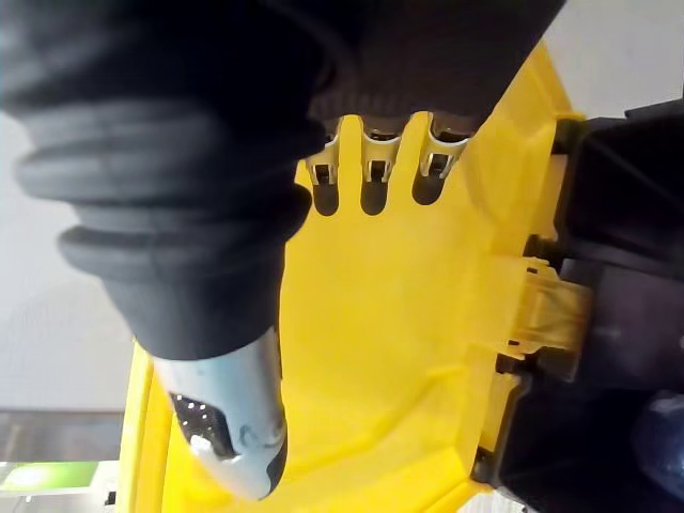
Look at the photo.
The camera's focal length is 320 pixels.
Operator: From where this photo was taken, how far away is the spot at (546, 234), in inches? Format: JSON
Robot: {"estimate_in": 12.5}
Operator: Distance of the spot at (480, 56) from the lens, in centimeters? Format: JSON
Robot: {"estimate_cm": 7.2}
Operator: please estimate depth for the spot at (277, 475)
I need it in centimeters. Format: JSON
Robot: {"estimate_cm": 8.2}
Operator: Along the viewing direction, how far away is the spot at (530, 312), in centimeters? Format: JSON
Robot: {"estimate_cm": 30.4}
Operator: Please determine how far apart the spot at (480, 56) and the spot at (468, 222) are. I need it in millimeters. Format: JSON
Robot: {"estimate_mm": 245}
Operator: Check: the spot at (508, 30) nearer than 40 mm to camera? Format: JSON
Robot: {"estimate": false}
